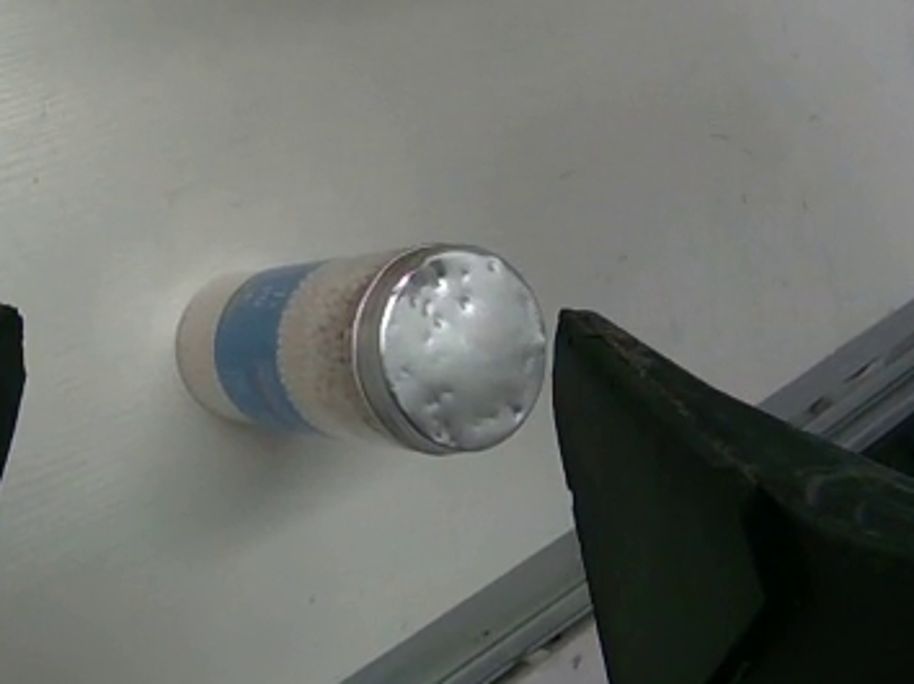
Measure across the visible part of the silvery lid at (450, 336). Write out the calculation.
Actual size: about 5.5 cm
Opposite edges: (450, 246), (450, 450)
Size in the image = 450 - 246 = 204 px
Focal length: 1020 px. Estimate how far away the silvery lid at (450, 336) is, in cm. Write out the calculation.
Distance = focal length * actual size / size in the image = 1020 * 5.5 / 204 = 27.5 cm
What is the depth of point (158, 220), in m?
0.397
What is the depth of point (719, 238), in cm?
54.6
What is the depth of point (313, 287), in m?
0.311
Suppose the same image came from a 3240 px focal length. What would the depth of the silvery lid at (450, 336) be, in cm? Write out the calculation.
Distance = focal length * actual size / size in the image = 3240 * 5.5 / 204 = 87.4 cm
